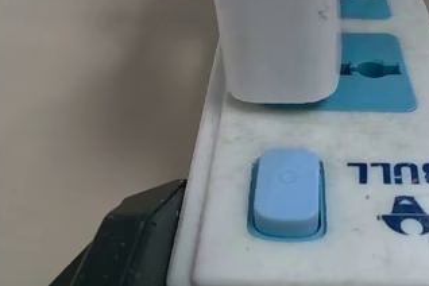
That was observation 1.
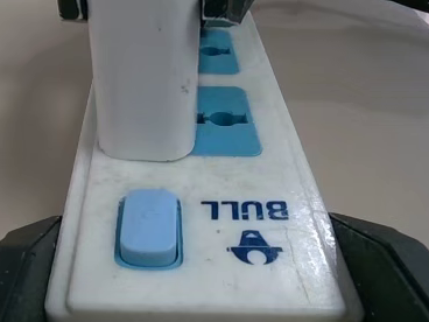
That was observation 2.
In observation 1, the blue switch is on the right.
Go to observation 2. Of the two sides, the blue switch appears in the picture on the left.
